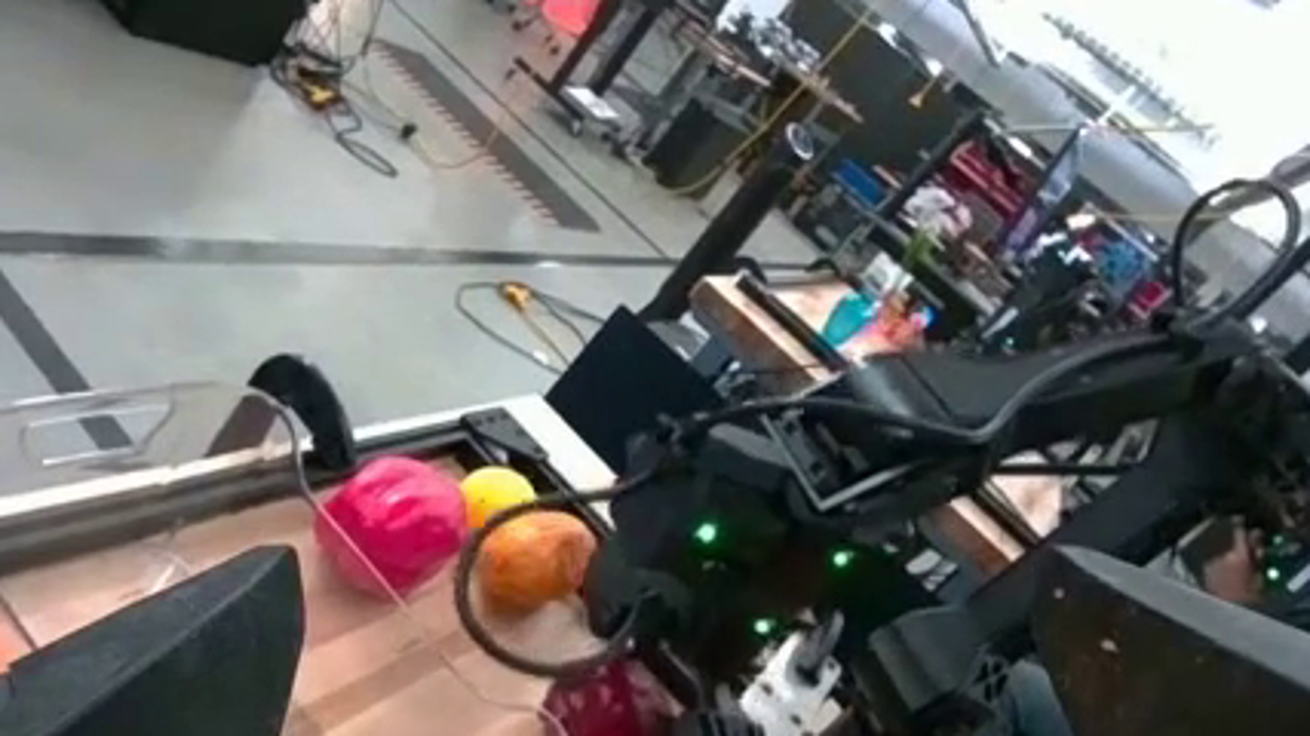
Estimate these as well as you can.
I'd like the distance from the camera to the yellow fruit at pixel [498, 489]. (Unit: cm) Return JSON.
=> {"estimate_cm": 69.5}
I'd like the distance from the camera to the red blob at pixel [394, 507]. (Unit: cm) Return JSON.
=> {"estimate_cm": 57.9}
the red blob at pixel [394, 507], width
(Unit: cm) Return JSON.
=> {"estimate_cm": 8.4}
